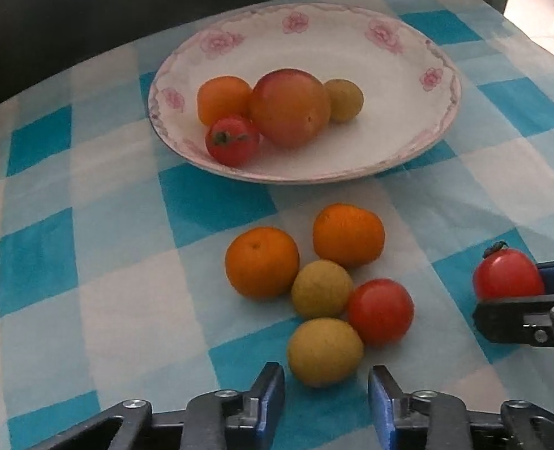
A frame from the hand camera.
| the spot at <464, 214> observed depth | 21.0 cm |
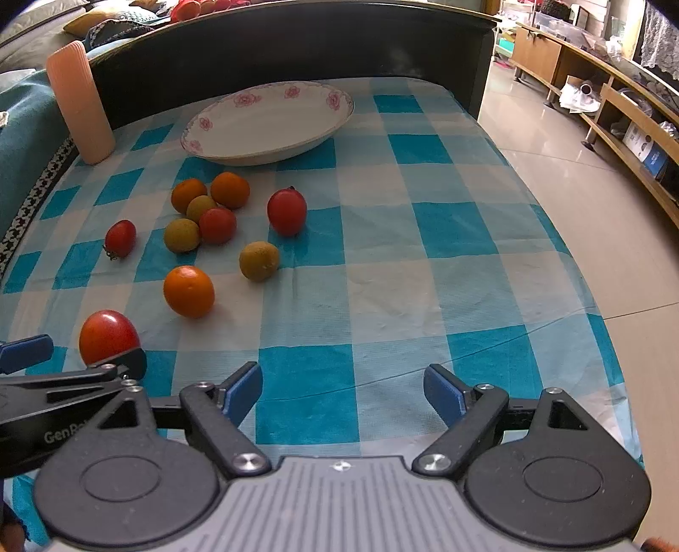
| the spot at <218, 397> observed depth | 9.2 cm |
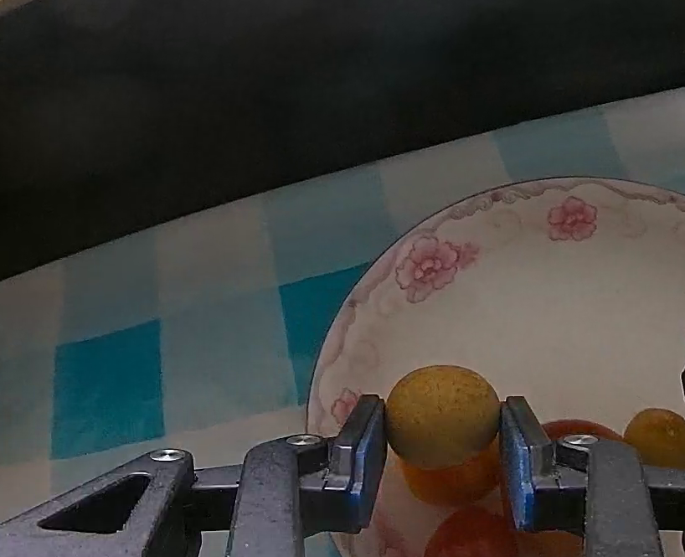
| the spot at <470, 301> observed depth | 23.2 cm |
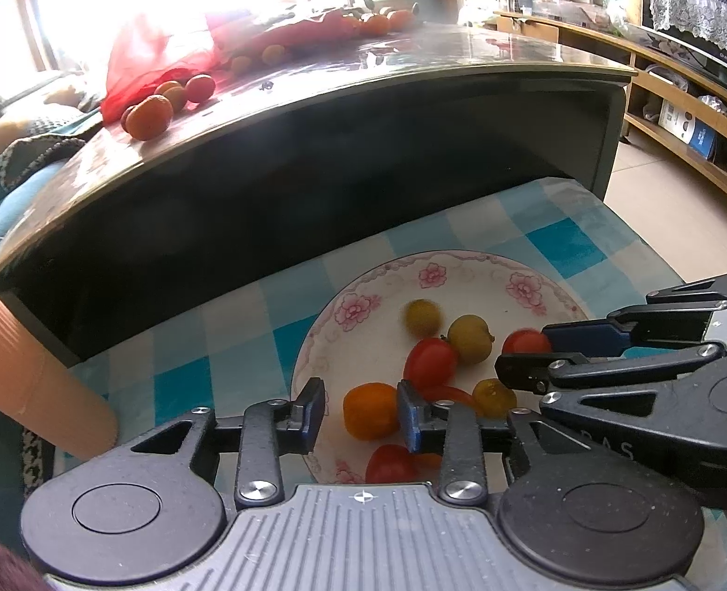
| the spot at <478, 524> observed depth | 4.6 cm |
